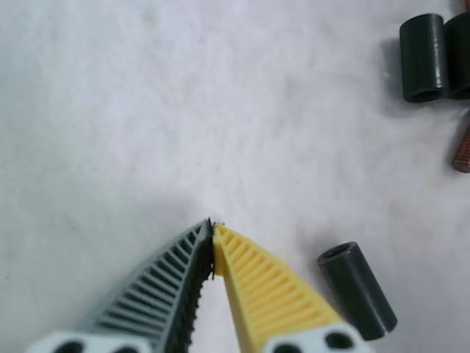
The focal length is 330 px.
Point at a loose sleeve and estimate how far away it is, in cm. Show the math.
Location: (356, 290)
Endpoints: (337, 303), (377, 282)
Size in pixels = sqrt((377 - 337)^2 + (303 - 282)^2) = 45 px
Physical size ≈ 1.8 cm
Depth = focal length * physical size / size in pixels = 330 * 1.8 / 45 = 13.2 cm
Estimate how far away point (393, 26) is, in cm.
15.9
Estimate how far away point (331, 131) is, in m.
0.151
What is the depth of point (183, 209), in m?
0.144
